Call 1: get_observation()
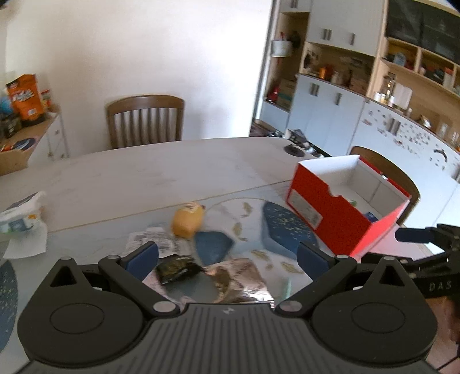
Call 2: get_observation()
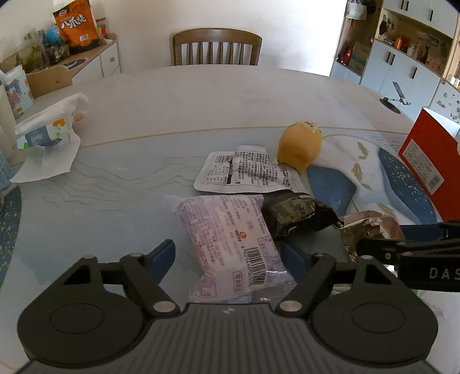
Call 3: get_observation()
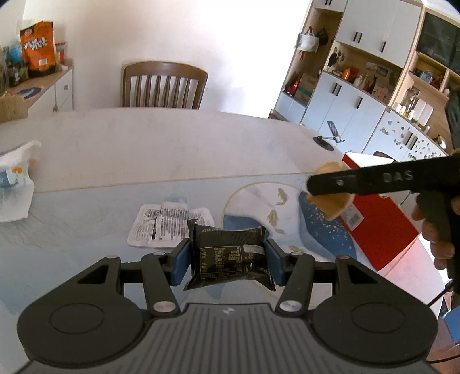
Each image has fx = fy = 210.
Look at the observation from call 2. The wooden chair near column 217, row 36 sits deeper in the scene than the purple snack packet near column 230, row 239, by 74.1 cm.
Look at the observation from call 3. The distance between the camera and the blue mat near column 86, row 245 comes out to 21.5 cm.
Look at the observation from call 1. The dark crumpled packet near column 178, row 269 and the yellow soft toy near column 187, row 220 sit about 9.7 cm from each other.
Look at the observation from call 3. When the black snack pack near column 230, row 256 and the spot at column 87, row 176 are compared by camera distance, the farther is the spot at column 87, row 176.
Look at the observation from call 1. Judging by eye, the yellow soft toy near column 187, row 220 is 35.7 cm from the camera.
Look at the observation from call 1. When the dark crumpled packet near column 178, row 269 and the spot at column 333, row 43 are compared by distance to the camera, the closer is the dark crumpled packet near column 178, row 269.
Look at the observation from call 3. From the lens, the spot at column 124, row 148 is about 37.4 cm away.
